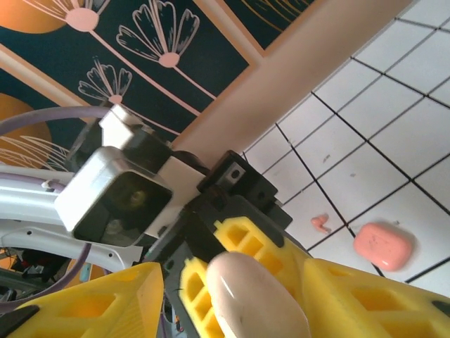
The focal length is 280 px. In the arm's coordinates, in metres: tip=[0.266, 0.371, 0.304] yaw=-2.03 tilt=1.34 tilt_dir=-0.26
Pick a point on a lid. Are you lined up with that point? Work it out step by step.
Lid: pixel (256, 296)
Going straight down, the gripper lands at: (230, 274)
Gap right in the picture ≈ 0.012 m
Gap up in the picture ≈ -0.012 m
Picture right, in the arm's axes = (cos(yaw), sin(yaw)) = (cos(-2.03), sin(-2.03)) = (-0.443, -0.896)
Picture up, in the arm's axes = (-sin(yaw), cos(yaw)) = (0.896, -0.443)
Move = gap right · picture right + gap up · picture up = 0.012 · (-0.443, -0.896) + (-0.012) · (0.896, -0.443) = (-0.016, -0.005) m
Target = tip + move = (0.266, 0.371) + (-0.016, -0.005) = (0.250, 0.366) m
Distance to move = √((-0.016)² + (-0.005)²) = 0.017 m
Lined up (within 0.02 m)? 0.017 < 0.02, so yes
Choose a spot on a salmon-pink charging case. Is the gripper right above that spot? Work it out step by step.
Salmon-pink charging case: pixel (382, 246)
Going straight down, the gripper lands at: (230, 274)
Gap right in the picture ≈ 0.008 m
Gap up in the picture ≈ 0.132 m
Picture right, in the arm's axes = (cos(yaw), sin(yaw)) = (cos(-2.03), sin(-2.03)) = (-0.443, -0.896)
Picture up, in the arm's axes = (-sin(yaw), cos(yaw)) = (0.896, -0.443)
Move = gap right · picture right + gap up · picture up = 0.008 · (-0.443, -0.896) + 0.132 · (0.896, -0.443) = (0.115, -0.066) m
Target = tip + move = (0.266, 0.371) + (0.115, -0.066) = (0.381, 0.305) m
Distance to move = √(0.115² + (-0.066)²) = 0.133 m
Lined up (within 0.02 m)? 0.133 ≥ 0.02, so no
